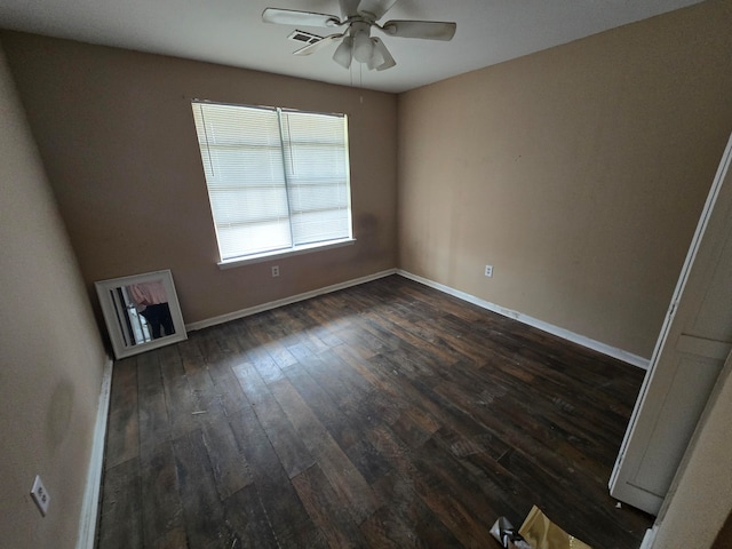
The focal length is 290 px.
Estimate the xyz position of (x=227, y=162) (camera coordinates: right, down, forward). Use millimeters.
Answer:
(-1334, -1071, 2795)

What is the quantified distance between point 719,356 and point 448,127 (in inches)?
116

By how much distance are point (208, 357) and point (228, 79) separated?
249 cm

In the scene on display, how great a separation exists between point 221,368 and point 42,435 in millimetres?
1246

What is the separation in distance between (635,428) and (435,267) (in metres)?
2.73

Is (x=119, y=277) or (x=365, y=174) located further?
(x=365, y=174)

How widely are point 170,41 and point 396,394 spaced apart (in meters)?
2.99

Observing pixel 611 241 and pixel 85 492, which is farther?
pixel 611 241

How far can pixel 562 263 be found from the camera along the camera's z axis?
2600 mm

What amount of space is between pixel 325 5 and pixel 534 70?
1.81 metres

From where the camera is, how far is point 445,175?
3430 mm

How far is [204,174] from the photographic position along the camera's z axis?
270 cm

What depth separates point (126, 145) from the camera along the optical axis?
2322 mm

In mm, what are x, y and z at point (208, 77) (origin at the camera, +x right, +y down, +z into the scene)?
(-1377, -1728, 2549)

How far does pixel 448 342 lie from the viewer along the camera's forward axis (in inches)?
104

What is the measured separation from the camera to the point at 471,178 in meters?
3.16

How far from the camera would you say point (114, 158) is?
2.30 meters

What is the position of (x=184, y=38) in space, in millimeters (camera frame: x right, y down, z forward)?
(-1275, -1661, 2047)

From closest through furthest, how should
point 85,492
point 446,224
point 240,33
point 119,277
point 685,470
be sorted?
point 685,470 → point 85,492 → point 240,33 → point 119,277 → point 446,224

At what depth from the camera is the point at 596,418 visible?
1804 millimetres

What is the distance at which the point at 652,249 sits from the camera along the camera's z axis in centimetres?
208

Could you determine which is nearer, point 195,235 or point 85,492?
point 85,492

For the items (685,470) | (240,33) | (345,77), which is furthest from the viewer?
(345,77)
